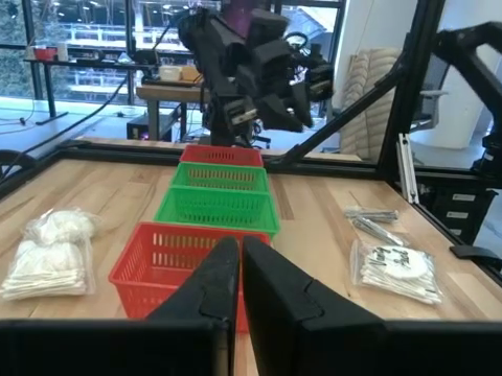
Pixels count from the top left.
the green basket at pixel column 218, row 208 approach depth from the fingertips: 374 mm
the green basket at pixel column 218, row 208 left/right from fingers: 3 mm to the left
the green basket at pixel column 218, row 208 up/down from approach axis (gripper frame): 143 mm down
